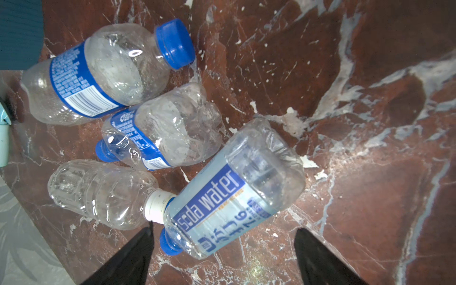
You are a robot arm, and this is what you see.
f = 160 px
Suppose a gust pushed the white cap at pixel x=159, y=198 rightward in the camera's view. Would that bring it nearer to the blue-labelled bottle at pixel x=250, y=181 side to side? Yes.
If the picture were reflected across its vertical centre line, is the blue-labelled bottle at pixel x=250, y=181 then to the left or right of the white cap at pixel x=159, y=198? Left.
If they were exactly equal in size, which would fill more of the frame: the white cap at pixel x=159, y=198 or the blue-labelled bottle at pixel x=250, y=181? The blue-labelled bottle.
